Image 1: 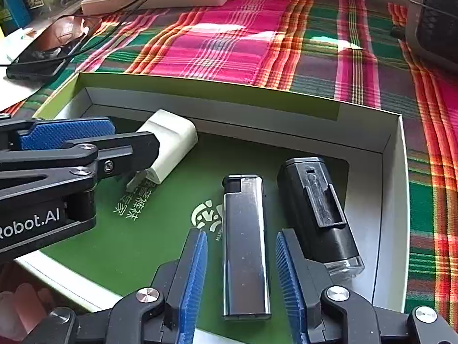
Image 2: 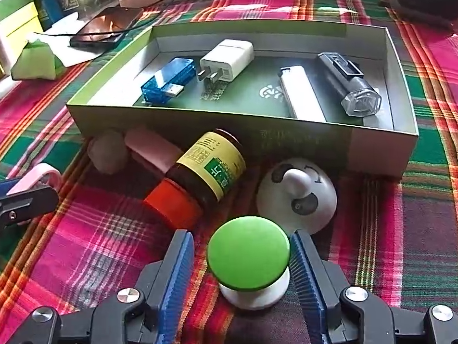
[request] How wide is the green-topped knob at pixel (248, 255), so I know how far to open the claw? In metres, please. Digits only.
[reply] 0.031
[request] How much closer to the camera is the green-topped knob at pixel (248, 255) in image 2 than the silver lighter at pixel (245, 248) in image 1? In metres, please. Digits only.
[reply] 0.030
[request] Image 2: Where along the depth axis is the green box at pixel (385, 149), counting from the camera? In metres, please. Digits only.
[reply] 0.149
